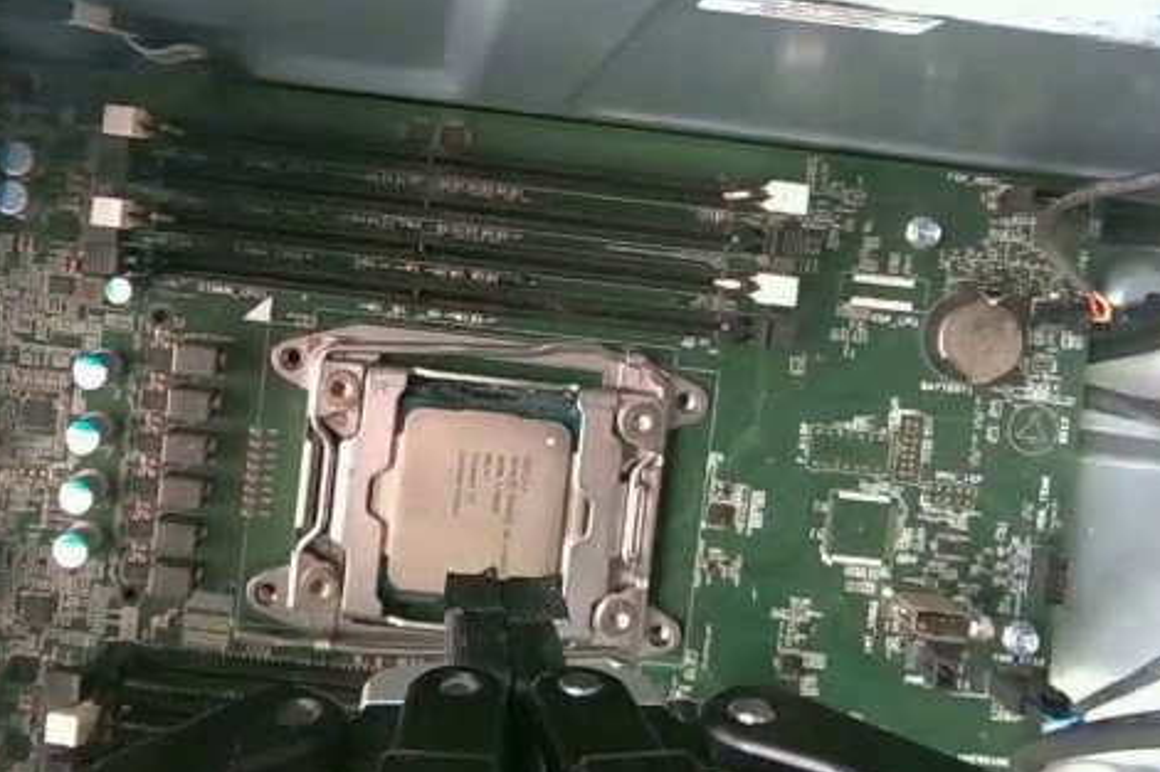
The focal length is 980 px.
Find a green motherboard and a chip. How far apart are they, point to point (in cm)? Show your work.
Green motherboard: at (870, 324), depth ≈ 23.7 cm
Chip: at (470, 501), depth ≈ 22.7 cm
Offset across the image ≈ 10.6 cm
Depth offset = 23.7 − 22.7 = 1.0 cm
Total distance = √(offset across the image² + depth offset²) = √(10.6² + 1.0²) = 10.6 cm
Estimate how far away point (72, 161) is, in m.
0.23
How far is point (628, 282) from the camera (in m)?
0.23
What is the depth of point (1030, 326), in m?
0.24
